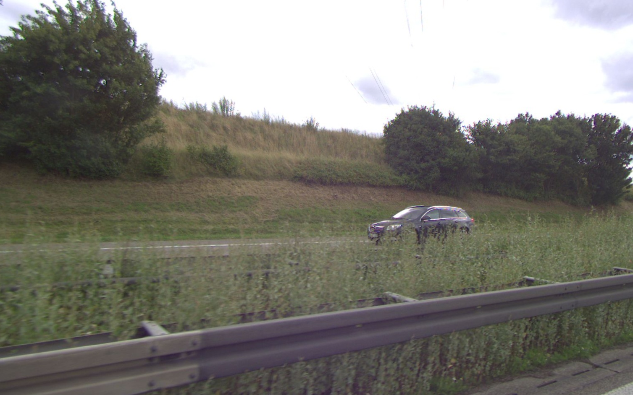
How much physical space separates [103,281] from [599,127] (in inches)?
1726

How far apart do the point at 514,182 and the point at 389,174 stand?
13.3 metres

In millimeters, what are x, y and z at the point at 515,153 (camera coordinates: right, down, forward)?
(15454, -3302, 32251)

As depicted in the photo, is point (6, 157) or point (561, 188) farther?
point (561, 188)

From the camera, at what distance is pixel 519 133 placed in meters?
34.1

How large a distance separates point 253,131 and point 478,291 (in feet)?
91.3

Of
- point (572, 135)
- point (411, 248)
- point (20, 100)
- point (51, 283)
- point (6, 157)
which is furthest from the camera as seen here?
point (572, 135)

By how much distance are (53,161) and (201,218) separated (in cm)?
652

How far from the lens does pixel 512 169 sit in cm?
3503

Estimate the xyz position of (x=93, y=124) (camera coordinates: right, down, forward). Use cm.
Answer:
(-981, -308, 1829)

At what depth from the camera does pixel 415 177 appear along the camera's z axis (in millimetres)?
29536

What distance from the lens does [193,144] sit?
22.3m

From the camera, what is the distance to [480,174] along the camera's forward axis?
111ft

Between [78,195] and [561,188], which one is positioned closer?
[78,195]

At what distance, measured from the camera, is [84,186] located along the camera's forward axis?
18.0m

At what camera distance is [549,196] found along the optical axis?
37.5 m

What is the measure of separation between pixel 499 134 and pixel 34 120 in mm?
30857

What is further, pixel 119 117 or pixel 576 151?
pixel 576 151

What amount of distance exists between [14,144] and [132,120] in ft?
16.8

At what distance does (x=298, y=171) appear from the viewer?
24783 millimetres

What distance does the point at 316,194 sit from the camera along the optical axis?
24.0 meters

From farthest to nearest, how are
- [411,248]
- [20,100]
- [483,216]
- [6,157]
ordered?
[6,157] → [20,100] → [483,216] → [411,248]

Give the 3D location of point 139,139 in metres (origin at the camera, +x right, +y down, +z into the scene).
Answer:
(-8.69, -2.73, 20.38)
